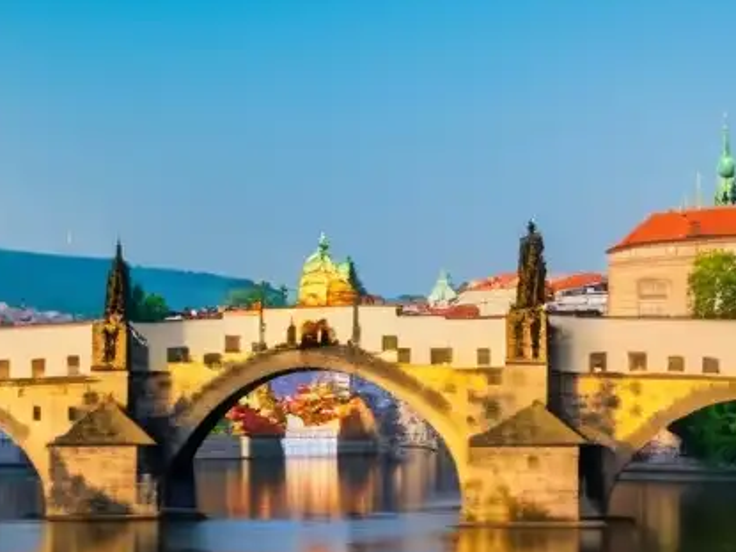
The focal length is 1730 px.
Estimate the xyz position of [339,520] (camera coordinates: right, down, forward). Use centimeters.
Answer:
(-115, 1004, 7077)

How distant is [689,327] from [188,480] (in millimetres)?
20920

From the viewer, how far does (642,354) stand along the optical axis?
61.4 metres

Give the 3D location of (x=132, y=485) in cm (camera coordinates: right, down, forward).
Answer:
(-870, 773, 6323)

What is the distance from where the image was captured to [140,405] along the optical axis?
6596cm

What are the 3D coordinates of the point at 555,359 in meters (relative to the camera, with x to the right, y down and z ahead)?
(6.60, 2.98, 62.11)

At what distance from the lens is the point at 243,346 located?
216 ft

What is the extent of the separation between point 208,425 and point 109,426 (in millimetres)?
4472

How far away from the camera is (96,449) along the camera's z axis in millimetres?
63194

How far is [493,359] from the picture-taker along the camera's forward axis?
62487 mm

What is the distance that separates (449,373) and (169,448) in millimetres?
11458

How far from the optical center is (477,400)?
62005mm

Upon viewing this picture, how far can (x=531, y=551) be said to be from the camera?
51775mm

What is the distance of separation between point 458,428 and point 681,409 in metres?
7.72

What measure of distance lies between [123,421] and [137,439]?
1.10 meters

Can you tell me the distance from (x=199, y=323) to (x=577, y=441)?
51.1ft

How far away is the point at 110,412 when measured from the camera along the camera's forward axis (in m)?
64.3

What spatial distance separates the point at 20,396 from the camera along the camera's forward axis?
66979mm
